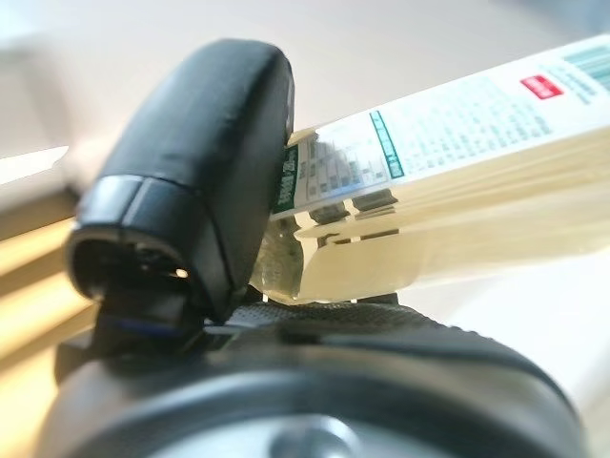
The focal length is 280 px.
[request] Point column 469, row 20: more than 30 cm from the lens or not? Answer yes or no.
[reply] No
